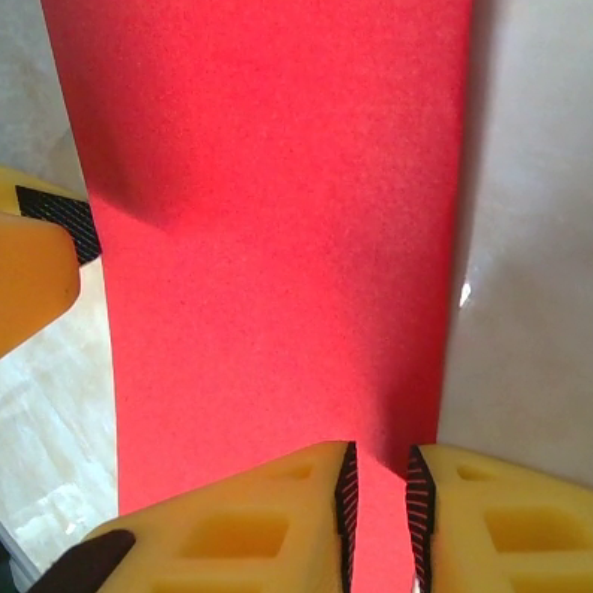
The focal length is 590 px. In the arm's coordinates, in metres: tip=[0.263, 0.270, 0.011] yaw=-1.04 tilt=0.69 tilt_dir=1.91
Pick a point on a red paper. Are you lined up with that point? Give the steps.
Red paper: pixel (266, 181)
Going straight down, the gripper lands at: (397, 462)
Offset right in the image ~ -0.026 m
Offset up in the image ~ 0.043 m
Image right, in the arm's axes = (cos(yaw), sin(yaw)) = (cos(-1.04), sin(-1.04)) = (0.506, -0.862)
Image up, in the arm's axes = (-sin(yaw), cos(yaw)) = (0.862, 0.506)
Move = offset right * image right + offset up * image up = -0.026 * (0.506, -0.862) + 0.043 * (0.862, 0.506) = (0.024, 0.044) m
Goal = tip + move = (0.263, 0.270) + (0.024, 0.044) = (0.287, 0.314) m
Length of the move = sqrt(0.024**2 + 0.044**2) = 0.050 m
Lined up (within 0.02 m)? 0.050 >= 0.02, so no
